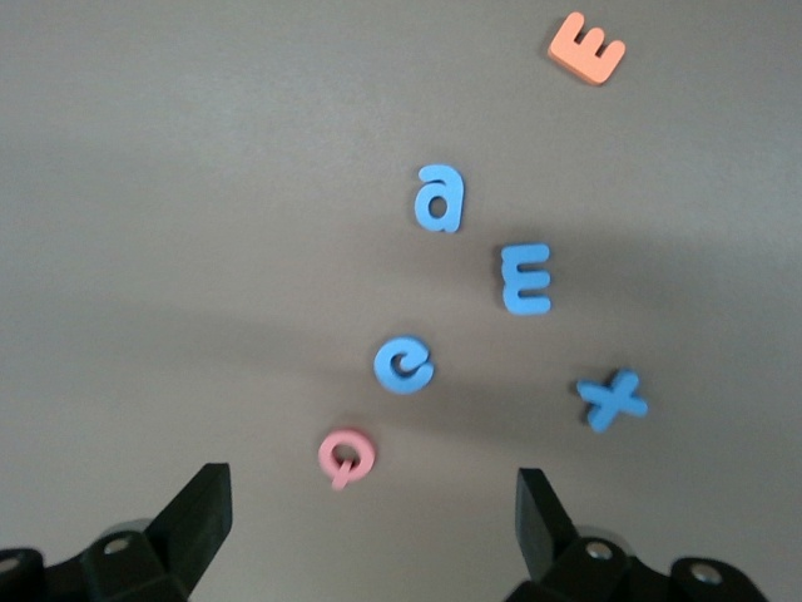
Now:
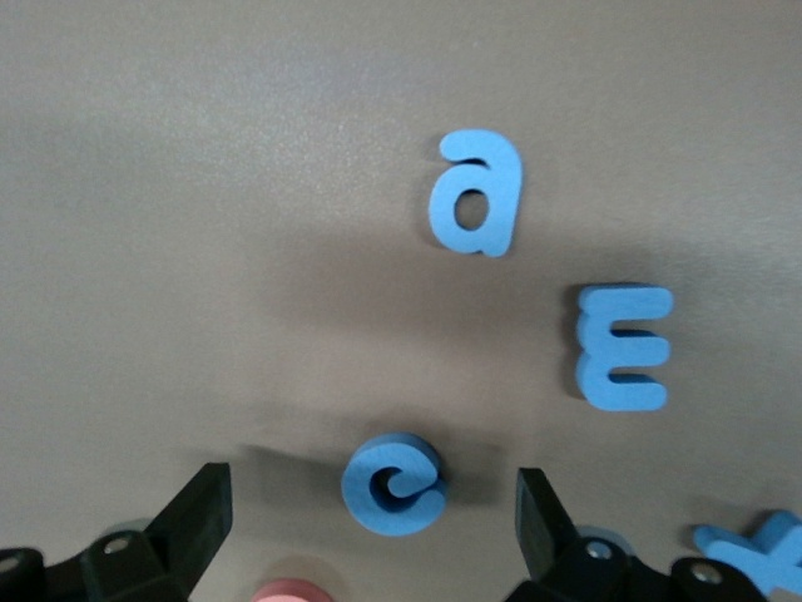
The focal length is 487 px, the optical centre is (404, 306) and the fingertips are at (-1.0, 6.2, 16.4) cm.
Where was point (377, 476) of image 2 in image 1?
[394, 358]
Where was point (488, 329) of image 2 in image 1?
[451, 272]
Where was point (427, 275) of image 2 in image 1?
[416, 244]
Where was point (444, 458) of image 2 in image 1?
[431, 347]
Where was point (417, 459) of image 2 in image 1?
[416, 347]
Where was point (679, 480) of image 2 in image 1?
[564, 353]
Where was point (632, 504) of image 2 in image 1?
[539, 369]
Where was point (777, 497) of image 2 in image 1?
[621, 360]
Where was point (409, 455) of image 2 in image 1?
[411, 345]
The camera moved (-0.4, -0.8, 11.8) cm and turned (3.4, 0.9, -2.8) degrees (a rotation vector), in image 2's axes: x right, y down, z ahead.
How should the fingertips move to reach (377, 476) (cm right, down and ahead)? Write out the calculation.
Match in image 1: (394, 358)
Lens distortion: small
With the camera's turn undone = (394, 358) rotated by (-3.4, -0.9, 2.8) degrees = (383, 387)
Disparity in y = 387 - 476 = -89 px
Pixels from centre = 387 - 306 = 81 px
Depth = (focal length * move down - pixels from centre * move ahead) / disparity = (487 * (-0.8) - 81 * 11.8) / (-89) = (-389.6 - 955.8) / (-89) = -1345.4 / (-89) = 15.1 cm
Right of the camera = (x - centre x) * depth / focal length = (377 - 404) * 15.1 / 487 = -0.8 cm
Down from the camera = (y - centre y) * depth / focal length = (476 - 306) * 15.1 / 487 = 5.3 cm
From the fingertips = (right, down, depth) - fingertips = (-0.8, 5.3, 15.1) - (-1.0, 6.2, 16.4) = (0.2, -0.9, -1.3) cm
Is that point where the fingertips would close? yes
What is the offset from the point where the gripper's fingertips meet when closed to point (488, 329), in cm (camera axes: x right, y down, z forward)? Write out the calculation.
Match in image 1: (451, 272)
Lens distortion: small
With the camera's turn undone = (451, 272) rotated by (-3.4, -0.9, 2.8) degrees = (444, 303)
Disparity in x = 444 - 488 = -44 px
Pixels from centre = 444 - 404 = 40 px
Depth = (focal length * move right - pixels from centre * move ahead) / disparity = (487 * (-0.4) - 40 * 11.8) / (-44) = (-194.8 - 472) / (-44) = -666.8 / (-44) = 15.2 cm
Right of the camera = (x - centre x) * depth / focal length = (488 - 404) * 15.2 / 487 = 2.6 cm
Down from the camera = (y - centre y) * depth / focal length = (329 - 306) * 15.2 / 487 = 0.7 cm
From the fingertips = (right, down, depth) - fingertips = (2.6, 0.7, 15.2) - (-1.0, 6.2, 16.4) = (3.6, -5.5, -1.2) cm
Is that point where the fingertips would close? no
